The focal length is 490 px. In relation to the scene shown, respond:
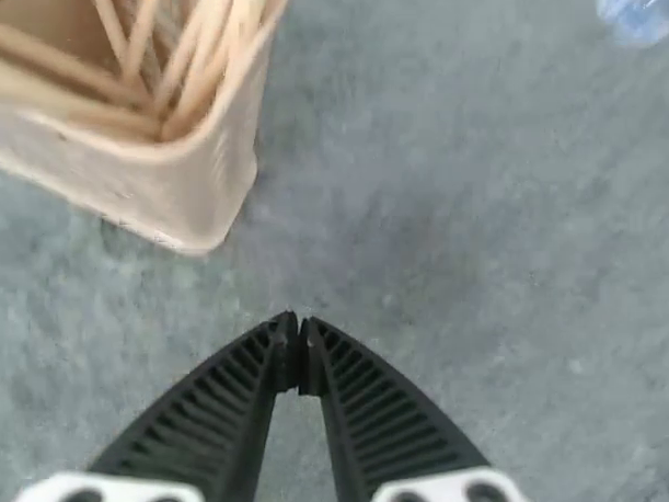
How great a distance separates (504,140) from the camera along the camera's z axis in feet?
1.077

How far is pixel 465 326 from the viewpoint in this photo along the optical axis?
29.5cm

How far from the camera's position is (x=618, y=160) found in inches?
13.45

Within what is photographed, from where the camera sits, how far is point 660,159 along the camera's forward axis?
1.146 ft

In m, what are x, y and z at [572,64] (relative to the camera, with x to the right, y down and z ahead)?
(0.170, -0.134, 0.354)

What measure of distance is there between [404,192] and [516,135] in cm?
9.2

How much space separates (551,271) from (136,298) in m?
0.248

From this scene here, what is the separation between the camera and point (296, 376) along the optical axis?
124 mm

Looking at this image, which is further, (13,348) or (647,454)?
(647,454)

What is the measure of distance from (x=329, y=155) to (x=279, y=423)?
158mm

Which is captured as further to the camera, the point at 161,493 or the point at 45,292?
the point at 45,292

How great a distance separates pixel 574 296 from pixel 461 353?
0.086 m

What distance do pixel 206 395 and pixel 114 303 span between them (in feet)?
0.611

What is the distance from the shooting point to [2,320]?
0.820 feet

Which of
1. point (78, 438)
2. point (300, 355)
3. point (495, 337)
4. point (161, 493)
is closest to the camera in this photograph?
point (161, 493)

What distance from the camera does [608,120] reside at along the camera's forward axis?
348 mm

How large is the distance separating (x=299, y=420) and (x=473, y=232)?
15.3 cm

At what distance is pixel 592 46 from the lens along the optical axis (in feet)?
1.186

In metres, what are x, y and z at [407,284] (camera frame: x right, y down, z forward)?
(0.044, 0.020, 0.294)

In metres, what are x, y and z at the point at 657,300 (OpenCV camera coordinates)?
(0.212, 0.033, 0.323)

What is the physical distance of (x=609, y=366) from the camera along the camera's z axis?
307mm

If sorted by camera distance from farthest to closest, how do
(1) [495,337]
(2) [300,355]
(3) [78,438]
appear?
(1) [495,337]
(3) [78,438]
(2) [300,355]

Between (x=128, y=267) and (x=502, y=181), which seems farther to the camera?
(x=502, y=181)
